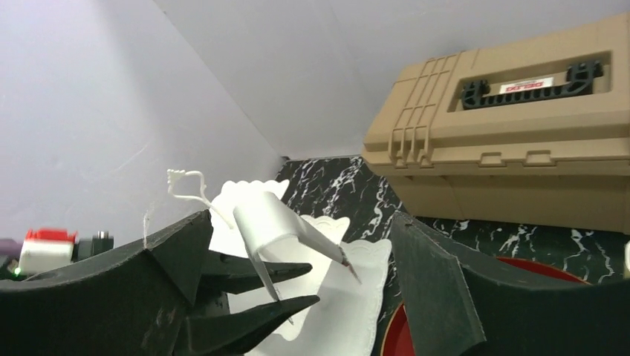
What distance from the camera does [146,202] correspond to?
755 mm

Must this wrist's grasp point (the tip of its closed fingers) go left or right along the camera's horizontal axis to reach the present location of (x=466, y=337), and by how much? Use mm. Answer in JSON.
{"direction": "right", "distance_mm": 44}

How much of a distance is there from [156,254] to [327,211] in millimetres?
673

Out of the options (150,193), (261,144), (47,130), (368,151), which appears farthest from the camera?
(261,144)

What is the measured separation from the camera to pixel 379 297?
20.78 inches

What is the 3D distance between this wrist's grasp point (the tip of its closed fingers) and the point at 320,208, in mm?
636

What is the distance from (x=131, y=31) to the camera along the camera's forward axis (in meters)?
0.73

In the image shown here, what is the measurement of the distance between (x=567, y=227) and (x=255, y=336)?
0.46m

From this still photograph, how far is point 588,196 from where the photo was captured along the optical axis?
0.39 meters

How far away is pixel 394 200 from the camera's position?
68.0 cm

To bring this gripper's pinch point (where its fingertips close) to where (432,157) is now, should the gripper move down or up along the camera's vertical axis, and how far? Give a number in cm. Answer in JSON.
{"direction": "up", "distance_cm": 5.0}

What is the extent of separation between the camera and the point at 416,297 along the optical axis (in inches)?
4.48

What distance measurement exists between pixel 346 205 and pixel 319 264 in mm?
289

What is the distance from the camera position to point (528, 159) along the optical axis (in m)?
0.37

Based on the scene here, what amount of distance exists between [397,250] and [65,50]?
0.79m

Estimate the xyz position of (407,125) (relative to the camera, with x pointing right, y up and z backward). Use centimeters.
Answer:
(13.2, 8.0, -46.2)

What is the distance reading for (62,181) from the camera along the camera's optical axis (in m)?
0.64

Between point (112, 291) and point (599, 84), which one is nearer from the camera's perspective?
point (112, 291)

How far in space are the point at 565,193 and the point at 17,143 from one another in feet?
2.92

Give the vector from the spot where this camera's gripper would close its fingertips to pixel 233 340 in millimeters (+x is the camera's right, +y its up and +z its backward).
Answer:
(-46, -87, -60)

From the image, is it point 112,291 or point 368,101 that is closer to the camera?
point 112,291

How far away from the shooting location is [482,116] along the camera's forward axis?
0.40 m

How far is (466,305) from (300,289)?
1.323 feet

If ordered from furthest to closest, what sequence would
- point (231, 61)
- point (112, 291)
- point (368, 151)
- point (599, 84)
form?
1. point (231, 61)
2. point (368, 151)
3. point (599, 84)
4. point (112, 291)

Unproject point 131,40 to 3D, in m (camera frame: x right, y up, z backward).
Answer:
(-0.423, 0.325, -0.734)

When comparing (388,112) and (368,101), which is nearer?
(388,112)

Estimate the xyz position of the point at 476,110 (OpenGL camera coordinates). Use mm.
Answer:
(207, 92, -412)
